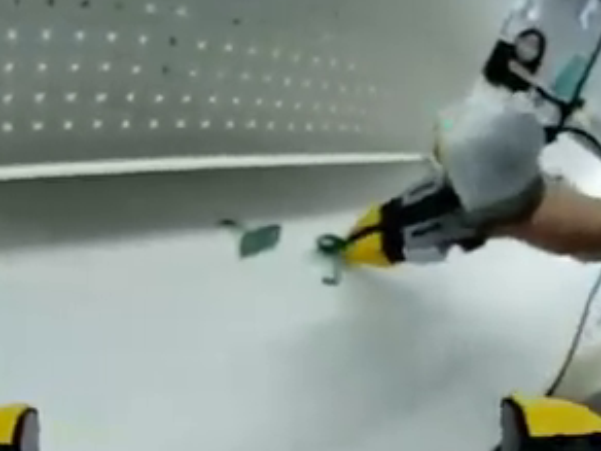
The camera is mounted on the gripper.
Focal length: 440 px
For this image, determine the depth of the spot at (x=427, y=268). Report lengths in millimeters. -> 438
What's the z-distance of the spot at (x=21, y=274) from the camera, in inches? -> 9.8
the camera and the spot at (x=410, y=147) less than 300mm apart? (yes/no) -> no
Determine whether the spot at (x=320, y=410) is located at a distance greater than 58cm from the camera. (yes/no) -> no
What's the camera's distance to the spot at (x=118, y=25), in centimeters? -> 28.1
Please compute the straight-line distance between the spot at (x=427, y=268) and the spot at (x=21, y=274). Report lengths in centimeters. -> 36.9
